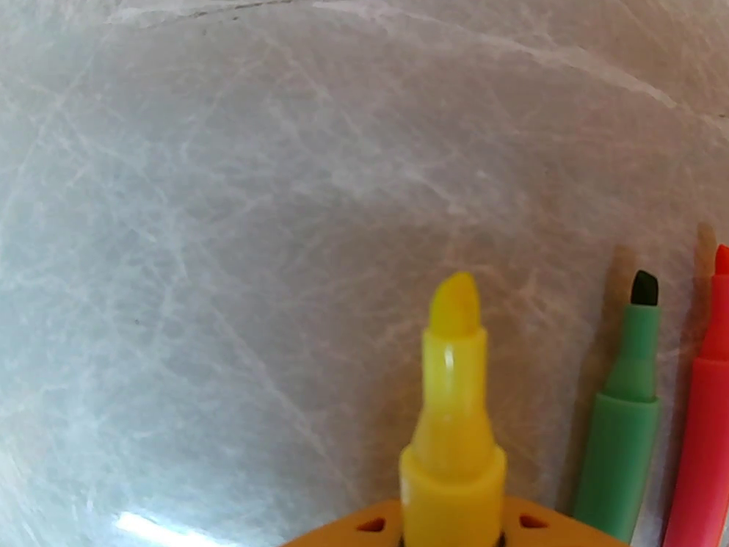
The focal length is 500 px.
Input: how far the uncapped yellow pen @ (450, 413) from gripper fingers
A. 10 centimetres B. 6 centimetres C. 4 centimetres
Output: C
